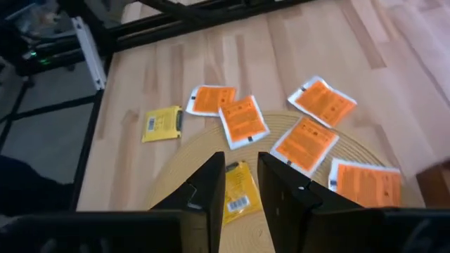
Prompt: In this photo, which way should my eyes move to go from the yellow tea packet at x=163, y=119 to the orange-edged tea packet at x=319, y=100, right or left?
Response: right

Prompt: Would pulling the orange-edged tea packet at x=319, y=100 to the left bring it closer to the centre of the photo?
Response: yes

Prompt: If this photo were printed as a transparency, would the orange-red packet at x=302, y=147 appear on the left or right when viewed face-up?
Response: right

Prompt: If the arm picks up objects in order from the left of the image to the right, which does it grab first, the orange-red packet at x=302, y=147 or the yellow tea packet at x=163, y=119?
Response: the yellow tea packet

